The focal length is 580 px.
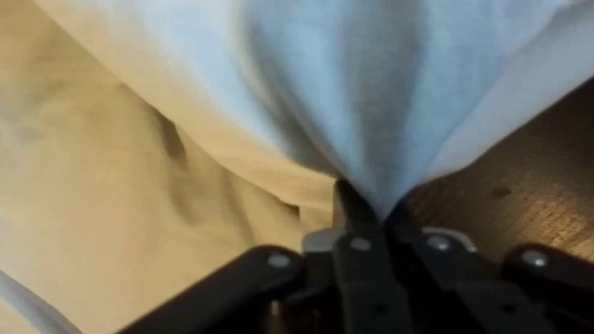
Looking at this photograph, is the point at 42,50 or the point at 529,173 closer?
the point at 42,50

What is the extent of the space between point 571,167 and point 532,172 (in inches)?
0.64

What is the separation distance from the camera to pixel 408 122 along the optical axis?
0.139 meters

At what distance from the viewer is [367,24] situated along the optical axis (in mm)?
145

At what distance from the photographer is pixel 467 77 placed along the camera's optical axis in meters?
0.140

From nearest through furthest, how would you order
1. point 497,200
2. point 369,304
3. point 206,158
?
1. point 369,304
2. point 206,158
3. point 497,200

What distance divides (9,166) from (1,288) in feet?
0.226

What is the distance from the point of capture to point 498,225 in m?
0.284

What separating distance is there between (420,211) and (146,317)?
7.83 inches

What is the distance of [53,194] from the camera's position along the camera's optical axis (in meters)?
0.256

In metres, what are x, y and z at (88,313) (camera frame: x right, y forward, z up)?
(-0.108, 0.299, -0.076)

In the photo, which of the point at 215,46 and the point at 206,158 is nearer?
the point at 215,46

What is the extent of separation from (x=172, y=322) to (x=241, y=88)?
0.228ft

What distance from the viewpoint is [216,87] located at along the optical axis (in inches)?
5.90

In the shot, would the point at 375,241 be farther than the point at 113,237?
No

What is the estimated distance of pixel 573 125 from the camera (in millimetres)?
256

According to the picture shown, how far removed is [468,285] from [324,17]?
75mm

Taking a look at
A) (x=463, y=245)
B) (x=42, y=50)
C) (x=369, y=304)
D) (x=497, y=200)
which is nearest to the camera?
(x=369, y=304)

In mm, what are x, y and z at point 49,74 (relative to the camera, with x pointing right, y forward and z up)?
(-99, 226, 37)

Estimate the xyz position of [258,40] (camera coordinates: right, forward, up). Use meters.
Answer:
(-0.010, 0.148, 0.033)

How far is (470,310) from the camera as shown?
0.329 feet

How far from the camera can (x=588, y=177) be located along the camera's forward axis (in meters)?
0.268

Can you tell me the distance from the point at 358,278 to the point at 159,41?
0.080m
